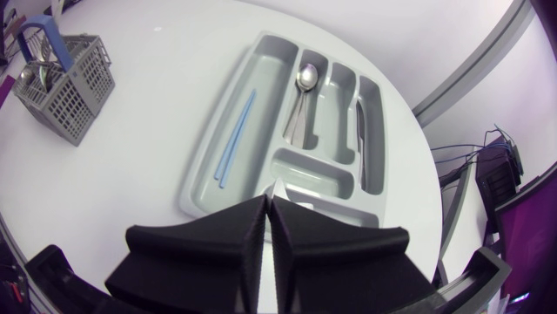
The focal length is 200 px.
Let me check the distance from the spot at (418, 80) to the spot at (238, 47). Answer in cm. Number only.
69.8
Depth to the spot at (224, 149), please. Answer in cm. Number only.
28.4
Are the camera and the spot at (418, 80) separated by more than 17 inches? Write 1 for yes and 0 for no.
1
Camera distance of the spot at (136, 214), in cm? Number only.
21.4
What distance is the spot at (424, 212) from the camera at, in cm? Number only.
33.3
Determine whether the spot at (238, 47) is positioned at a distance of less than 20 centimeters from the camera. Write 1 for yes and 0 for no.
0
